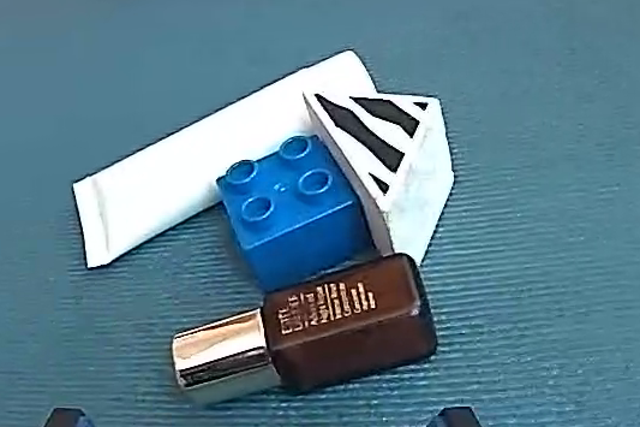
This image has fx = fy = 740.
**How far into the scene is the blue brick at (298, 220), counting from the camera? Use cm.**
18.5 centimetres or so.

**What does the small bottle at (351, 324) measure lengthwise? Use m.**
0.060 metres end to end.

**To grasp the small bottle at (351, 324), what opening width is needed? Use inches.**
Somewhere near 0.9 inches.

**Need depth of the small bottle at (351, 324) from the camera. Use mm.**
The depth is 158 millimetres.

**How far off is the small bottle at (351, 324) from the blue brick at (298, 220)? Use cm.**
Roughly 3.7 centimetres in a straight line.

